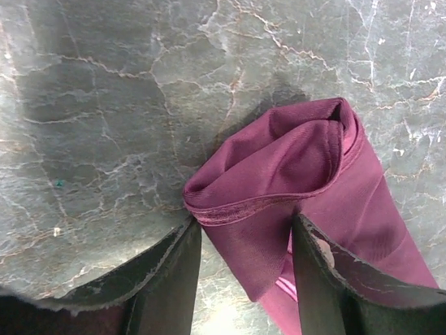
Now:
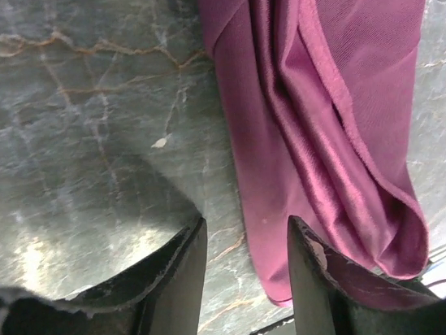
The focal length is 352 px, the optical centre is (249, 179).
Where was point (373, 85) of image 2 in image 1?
hidden
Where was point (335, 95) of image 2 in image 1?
hidden
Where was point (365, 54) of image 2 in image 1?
hidden
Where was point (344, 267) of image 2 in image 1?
on the gripper
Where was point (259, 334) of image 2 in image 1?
out of view
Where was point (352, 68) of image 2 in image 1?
hidden
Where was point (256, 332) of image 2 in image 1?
out of view
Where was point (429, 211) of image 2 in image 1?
out of view
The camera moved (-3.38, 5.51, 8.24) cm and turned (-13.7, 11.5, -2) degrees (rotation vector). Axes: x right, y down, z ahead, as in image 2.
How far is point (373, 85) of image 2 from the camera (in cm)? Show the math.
In image 1: hidden, so can't triangulate
Depth by eye ≈ 14.4 cm
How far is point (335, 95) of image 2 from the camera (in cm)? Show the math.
In image 1: hidden, so can't triangulate
Depth by eye ≈ 12.8 cm
